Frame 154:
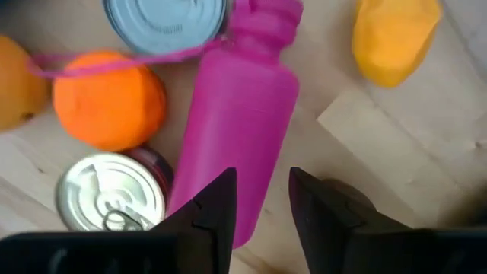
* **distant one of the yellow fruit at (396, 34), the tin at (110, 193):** the tin
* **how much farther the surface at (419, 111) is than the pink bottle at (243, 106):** 7.0 cm
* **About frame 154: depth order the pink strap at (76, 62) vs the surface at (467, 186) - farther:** the surface at (467, 186)
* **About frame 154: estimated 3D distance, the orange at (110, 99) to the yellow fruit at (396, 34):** 19.4 cm
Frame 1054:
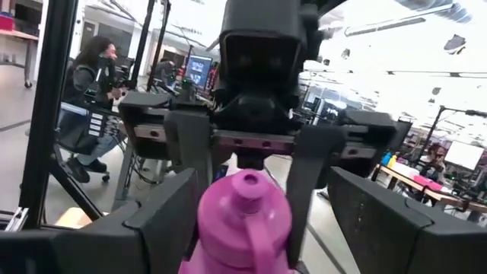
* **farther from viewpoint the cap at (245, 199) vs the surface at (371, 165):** the surface at (371, 165)
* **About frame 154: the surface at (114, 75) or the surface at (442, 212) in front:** the surface at (114, 75)
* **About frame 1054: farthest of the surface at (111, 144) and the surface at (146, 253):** the surface at (111, 144)
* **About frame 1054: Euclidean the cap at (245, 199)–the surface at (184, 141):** 6.5 cm
